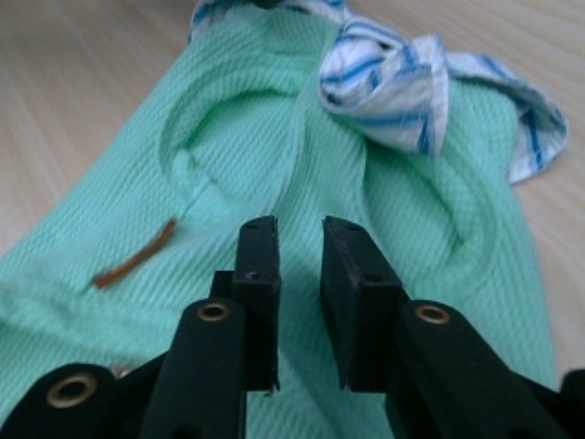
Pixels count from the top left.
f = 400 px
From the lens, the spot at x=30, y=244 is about 134 mm away.
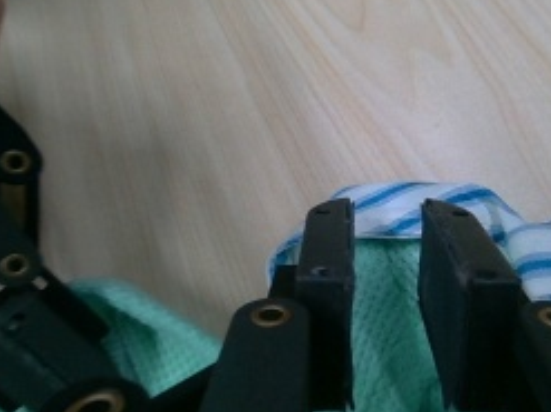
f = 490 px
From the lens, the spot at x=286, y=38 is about 190 mm away.
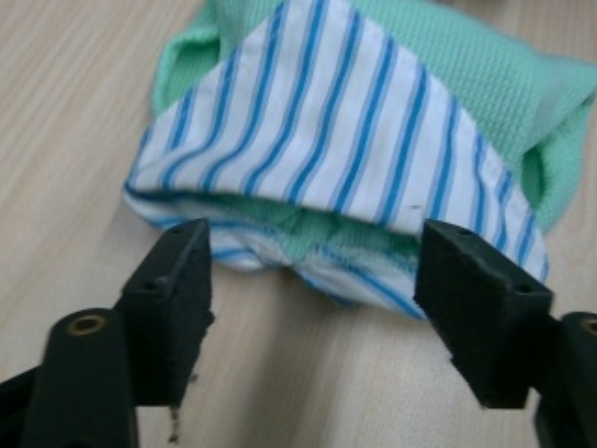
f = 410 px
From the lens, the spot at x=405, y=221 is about 131 mm away.
